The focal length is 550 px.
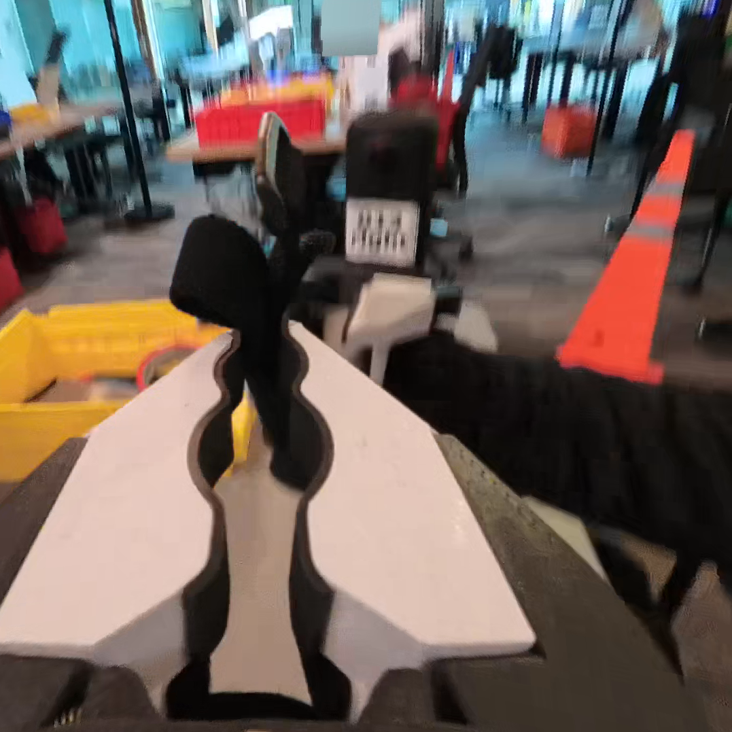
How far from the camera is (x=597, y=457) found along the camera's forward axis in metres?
0.337

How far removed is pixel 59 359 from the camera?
2.079 feet

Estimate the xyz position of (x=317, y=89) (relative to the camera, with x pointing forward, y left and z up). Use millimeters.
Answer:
(2121, 213, 1047)

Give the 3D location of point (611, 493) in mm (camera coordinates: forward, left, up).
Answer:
(337, -131, -73)

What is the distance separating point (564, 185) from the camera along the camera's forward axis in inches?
161.09

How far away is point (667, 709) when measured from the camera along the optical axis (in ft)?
0.207

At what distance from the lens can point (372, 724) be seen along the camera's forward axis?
0.052 meters

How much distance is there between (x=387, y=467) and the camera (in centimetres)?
9.0

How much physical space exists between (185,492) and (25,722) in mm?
36

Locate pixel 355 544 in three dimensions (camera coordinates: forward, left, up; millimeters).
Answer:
(75, 2, -25)

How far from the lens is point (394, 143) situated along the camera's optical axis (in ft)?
0.927

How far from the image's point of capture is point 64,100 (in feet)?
13.758

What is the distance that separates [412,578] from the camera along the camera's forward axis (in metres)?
0.072
